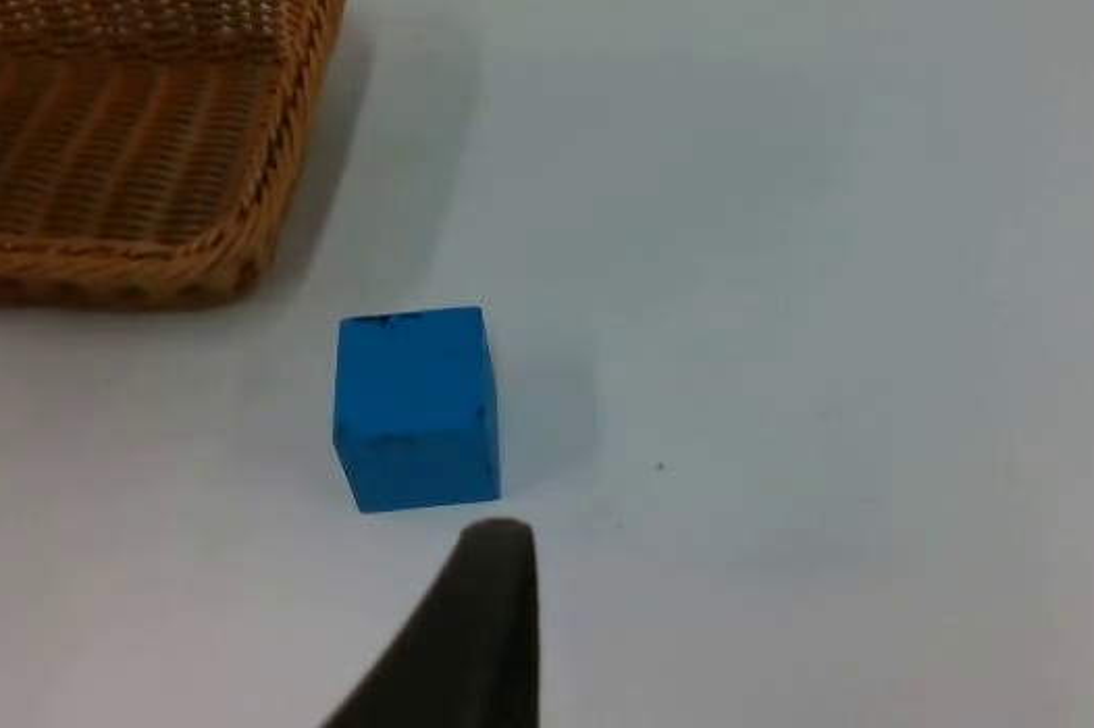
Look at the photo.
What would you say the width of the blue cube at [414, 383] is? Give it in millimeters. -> Probably around 50 mm.
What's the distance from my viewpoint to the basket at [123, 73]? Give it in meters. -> It's roughly 0.580 m from the lens.
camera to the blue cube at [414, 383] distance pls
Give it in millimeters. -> The depth is 410 mm.
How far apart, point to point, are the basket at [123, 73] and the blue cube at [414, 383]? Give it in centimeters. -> Looks like 26.2 cm.
